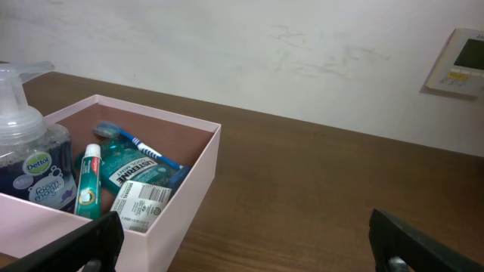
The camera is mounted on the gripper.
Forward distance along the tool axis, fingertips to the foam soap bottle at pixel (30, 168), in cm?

11.9 cm.

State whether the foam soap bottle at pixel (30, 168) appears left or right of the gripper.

Left.

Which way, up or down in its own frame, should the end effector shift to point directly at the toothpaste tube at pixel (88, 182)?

Down.

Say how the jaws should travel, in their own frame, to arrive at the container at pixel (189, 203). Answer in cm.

5.6 cm to the left; 11.0 cm down; 14.2 cm forward.

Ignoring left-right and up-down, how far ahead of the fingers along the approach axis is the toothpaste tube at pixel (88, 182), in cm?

16.0 cm.

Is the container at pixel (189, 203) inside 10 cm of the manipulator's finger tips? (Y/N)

N.

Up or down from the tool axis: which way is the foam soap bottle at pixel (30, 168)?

Down.

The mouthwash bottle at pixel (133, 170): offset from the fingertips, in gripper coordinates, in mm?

137 mm to the left; 99 mm down; 192 mm forward.

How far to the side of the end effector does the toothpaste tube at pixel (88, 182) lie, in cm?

17.6 cm to the left.

